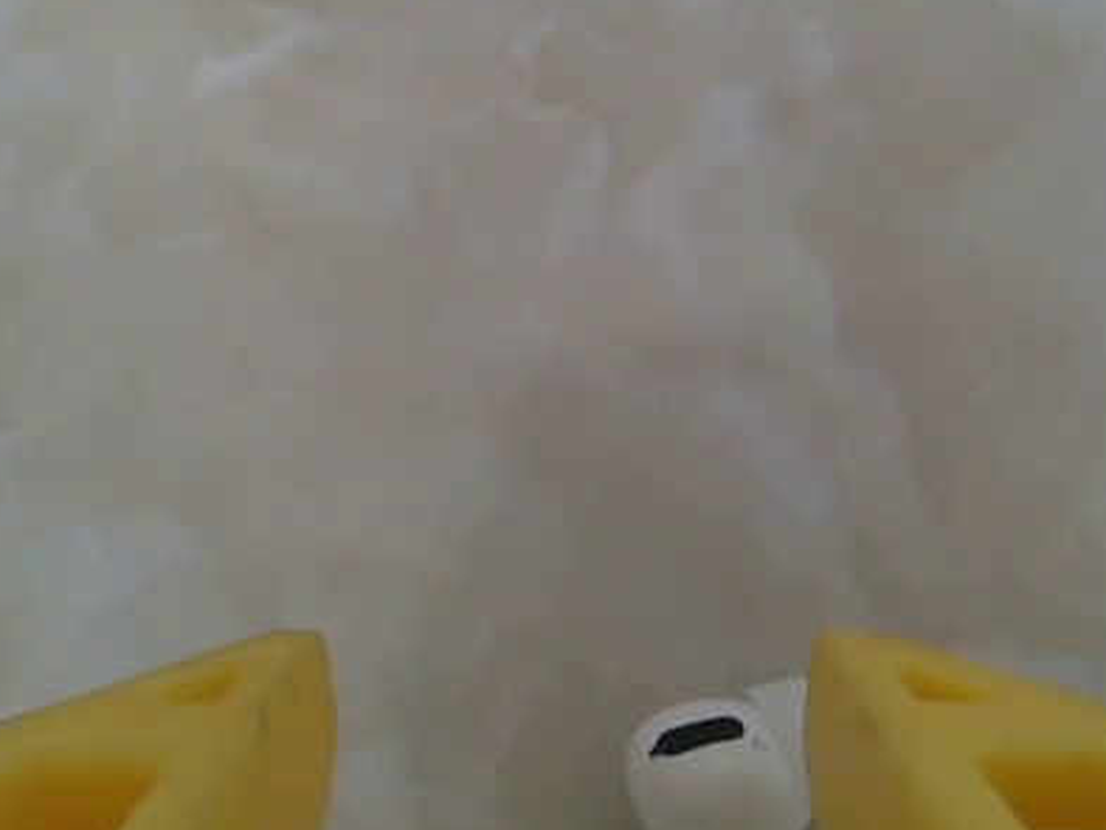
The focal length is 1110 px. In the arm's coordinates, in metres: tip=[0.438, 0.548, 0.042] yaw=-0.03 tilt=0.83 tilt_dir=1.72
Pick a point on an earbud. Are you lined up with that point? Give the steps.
Earbud: at (716, 769)
Going straight down, the gripper lands at: (614, 686)
Offset right in the picture ≈ 0.010 m
Offset up in the picture ≈ -0.008 m
Picture right, in the arm's axes = (cos(yaw), sin(yaw)) = (cos(-0.03), sin(-0.03)) = (1.000, -0.030)
Picture up, in the arm's axes = (-sin(yaw), cos(yaw)) = (0.030, 1.000)
Move = offset right · picture right + offset up · picture up = 0.010 · (1.000, -0.030) + (-0.008) · (0.030, 1.000) = (0.010, -0.008) m
Goal = tip + move = (0.438, 0.548) + (0.010, -0.008) = (0.448, 0.540) m
Length of the move = √(0.010² + (-0.008)²) = 0.013 m
Lined up (within 0.02 m)? 0.013 < 0.02, so yes
